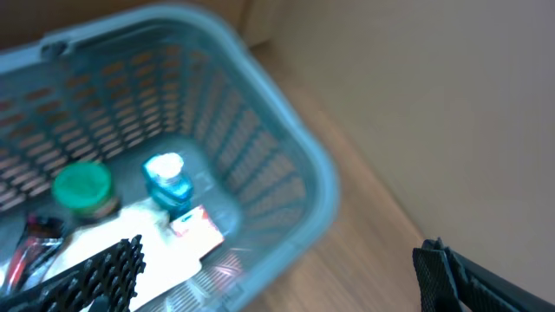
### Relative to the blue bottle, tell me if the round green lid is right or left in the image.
left

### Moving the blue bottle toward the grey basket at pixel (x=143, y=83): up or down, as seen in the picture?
up

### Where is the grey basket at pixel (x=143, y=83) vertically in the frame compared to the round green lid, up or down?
up

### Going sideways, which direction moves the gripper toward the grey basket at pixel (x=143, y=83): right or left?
left

